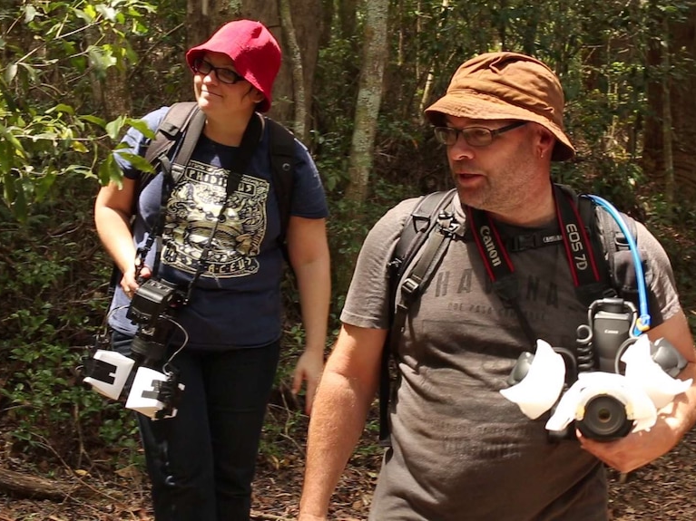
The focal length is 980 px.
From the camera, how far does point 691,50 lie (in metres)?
10.1

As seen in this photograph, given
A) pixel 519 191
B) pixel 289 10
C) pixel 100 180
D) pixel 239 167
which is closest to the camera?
pixel 519 191

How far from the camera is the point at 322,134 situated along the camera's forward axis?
26.2 ft

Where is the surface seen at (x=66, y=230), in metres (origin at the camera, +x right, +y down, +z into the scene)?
(-1.94, -0.21, 6.79)

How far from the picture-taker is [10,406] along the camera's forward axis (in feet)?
19.2

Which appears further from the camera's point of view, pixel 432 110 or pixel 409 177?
pixel 409 177

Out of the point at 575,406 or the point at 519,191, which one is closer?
the point at 575,406

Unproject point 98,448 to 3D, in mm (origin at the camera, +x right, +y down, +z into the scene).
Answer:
(-1441, 1085, 5692)

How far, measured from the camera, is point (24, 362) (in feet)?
19.6

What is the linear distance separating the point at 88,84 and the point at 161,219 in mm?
3964

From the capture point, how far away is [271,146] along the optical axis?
11.8 feet

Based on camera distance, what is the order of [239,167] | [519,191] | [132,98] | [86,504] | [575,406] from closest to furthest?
1. [575,406]
2. [519,191]
3. [239,167]
4. [86,504]
5. [132,98]

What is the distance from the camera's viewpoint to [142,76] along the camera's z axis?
8.13m

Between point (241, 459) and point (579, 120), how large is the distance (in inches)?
239

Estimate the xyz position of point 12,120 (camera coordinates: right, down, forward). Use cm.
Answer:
(-107, -45, 313)

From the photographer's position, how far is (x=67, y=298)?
6365 millimetres

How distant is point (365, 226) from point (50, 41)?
2780mm

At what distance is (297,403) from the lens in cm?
617

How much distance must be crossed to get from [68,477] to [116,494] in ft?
1.03

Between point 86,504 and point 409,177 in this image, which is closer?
point 86,504

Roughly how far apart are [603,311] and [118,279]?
1992 millimetres

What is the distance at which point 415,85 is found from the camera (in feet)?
30.5

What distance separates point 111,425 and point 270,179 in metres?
2.67
